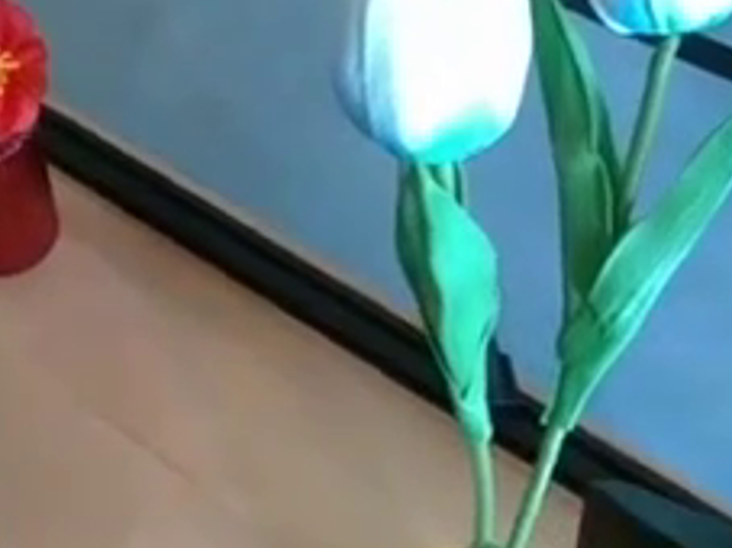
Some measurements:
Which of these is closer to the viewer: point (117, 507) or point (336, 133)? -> Point (117, 507)
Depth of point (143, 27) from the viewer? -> Approx. 1.94 m
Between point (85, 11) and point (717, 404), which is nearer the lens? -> Point (717, 404)
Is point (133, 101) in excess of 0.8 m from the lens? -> Yes
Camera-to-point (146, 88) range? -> Approx. 1.85 m
